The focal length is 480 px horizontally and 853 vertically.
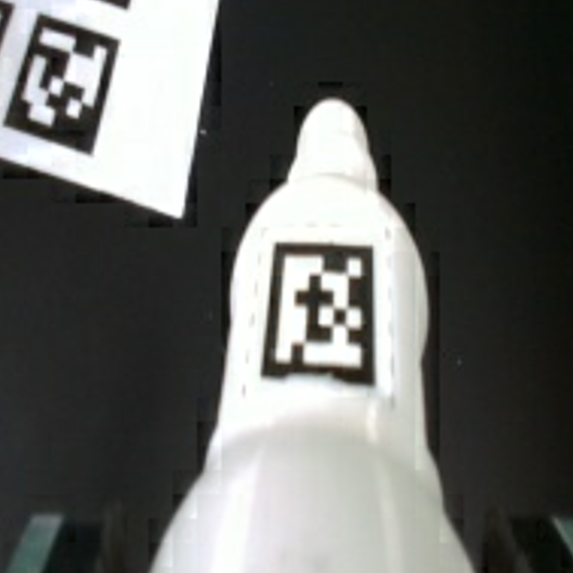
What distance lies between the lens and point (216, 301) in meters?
0.236

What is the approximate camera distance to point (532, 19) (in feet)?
1.079

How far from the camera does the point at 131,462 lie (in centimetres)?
20.9

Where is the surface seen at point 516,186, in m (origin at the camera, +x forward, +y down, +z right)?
(0.284, -0.033, 0.134)

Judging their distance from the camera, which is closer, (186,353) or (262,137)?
(186,353)

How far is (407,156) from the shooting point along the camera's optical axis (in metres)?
0.279

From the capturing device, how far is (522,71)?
1.026 feet

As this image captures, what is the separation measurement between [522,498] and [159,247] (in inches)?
7.44

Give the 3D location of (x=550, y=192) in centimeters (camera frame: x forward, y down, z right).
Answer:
(28.6, -3.1, 15.4)

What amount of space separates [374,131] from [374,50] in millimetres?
38

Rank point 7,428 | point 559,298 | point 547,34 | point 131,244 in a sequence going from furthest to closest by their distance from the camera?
point 547,34, point 559,298, point 131,244, point 7,428

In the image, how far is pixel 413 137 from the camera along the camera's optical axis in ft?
0.933

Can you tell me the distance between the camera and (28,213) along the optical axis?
0.779 feet

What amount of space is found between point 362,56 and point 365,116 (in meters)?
0.028

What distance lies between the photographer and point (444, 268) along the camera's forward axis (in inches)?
10.26

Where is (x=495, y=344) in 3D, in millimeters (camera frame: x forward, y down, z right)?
(251, 17, 108)

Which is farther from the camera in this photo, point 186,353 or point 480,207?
point 480,207

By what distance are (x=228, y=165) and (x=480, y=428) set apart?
0.491ft

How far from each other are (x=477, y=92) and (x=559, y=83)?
0.058 m

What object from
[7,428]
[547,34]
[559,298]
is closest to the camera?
[7,428]

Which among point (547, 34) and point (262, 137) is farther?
point (547, 34)

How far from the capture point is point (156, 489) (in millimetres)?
207

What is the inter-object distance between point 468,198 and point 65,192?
0.719 feet
